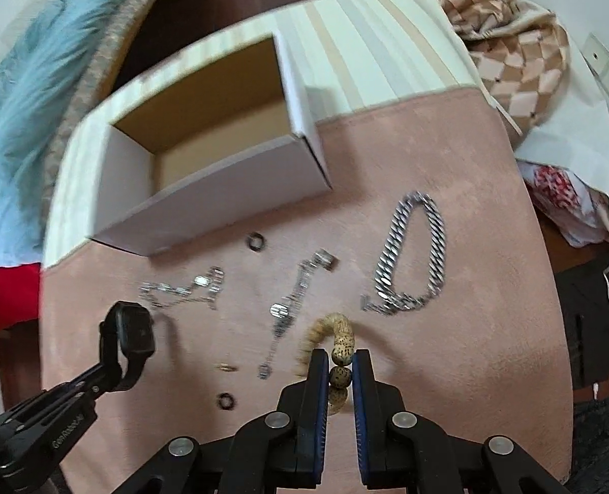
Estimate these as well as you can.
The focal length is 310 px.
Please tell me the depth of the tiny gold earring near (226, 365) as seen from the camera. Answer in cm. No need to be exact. About 21 cm.
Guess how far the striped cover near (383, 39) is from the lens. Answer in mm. The depth is 261 mm.
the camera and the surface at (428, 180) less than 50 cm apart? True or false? True
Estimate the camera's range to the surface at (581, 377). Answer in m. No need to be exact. It's roughly 0.41 m from the lens.
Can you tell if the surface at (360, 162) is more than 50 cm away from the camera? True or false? False
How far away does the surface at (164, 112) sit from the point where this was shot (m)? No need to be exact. It's 0.25 m away.
